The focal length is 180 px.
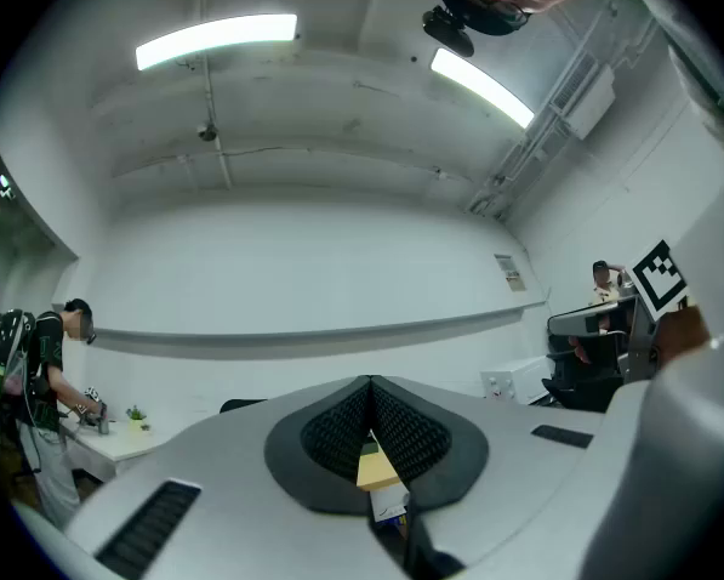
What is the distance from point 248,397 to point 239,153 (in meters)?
2.117

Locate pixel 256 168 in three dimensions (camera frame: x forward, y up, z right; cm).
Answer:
(161.3, 131.2, -115.8)

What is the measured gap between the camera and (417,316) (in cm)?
142.6

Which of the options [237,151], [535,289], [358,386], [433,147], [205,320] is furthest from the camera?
[535,289]

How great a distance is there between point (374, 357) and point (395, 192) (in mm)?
1999

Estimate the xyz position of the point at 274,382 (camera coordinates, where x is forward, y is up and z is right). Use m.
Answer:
(1.137, -0.644, -0.605)

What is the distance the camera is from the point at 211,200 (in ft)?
5.108

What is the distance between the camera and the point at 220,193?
1.630 m

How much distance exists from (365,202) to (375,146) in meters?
0.672

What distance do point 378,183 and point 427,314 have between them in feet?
5.443

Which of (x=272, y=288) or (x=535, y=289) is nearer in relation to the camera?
(x=272, y=288)

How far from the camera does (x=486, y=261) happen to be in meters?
1.993

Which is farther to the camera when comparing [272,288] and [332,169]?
[332,169]

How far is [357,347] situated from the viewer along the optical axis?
4.521 feet

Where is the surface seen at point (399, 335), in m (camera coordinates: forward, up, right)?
(1.493, -0.383, 0.313)

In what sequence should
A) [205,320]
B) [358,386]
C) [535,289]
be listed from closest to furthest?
[358,386] → [205,320] → [535,289]

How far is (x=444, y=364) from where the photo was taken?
4.746ft

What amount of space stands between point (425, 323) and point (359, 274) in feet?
2.233

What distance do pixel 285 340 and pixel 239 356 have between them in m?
0.360

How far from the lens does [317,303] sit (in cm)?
130.3

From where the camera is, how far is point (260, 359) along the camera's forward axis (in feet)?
3.887

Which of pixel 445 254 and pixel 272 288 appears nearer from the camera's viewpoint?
pixel 272 288

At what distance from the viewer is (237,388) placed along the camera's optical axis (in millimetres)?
1054
